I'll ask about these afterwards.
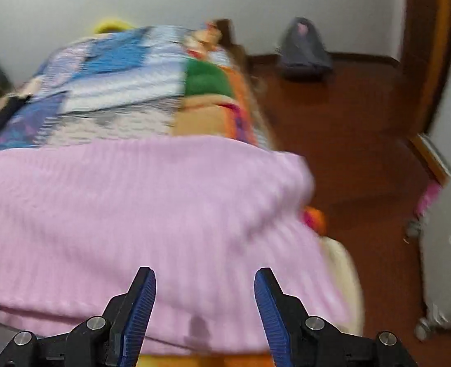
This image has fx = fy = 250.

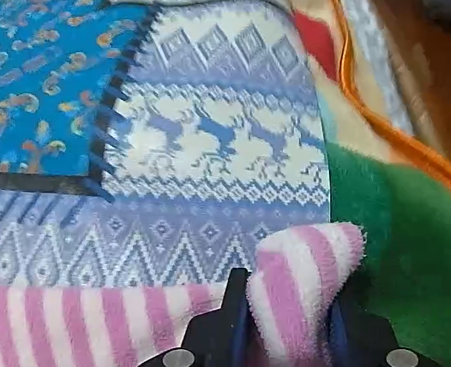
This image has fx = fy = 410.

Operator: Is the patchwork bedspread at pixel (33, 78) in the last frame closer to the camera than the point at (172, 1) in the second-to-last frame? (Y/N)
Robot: Y
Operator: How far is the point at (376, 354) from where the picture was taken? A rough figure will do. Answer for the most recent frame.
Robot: about 0.08m
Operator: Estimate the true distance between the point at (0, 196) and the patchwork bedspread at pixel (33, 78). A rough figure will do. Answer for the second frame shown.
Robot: about 0.08m
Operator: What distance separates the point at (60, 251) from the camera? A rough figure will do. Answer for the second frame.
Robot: about 0.16m
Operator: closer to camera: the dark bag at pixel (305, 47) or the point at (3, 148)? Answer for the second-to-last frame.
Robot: the point at (3, 148)
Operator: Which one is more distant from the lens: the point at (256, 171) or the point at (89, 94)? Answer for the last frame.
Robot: the point at (89, 94)
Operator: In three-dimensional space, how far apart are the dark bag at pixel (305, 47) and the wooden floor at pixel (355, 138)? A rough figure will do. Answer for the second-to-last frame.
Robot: about 0.66m
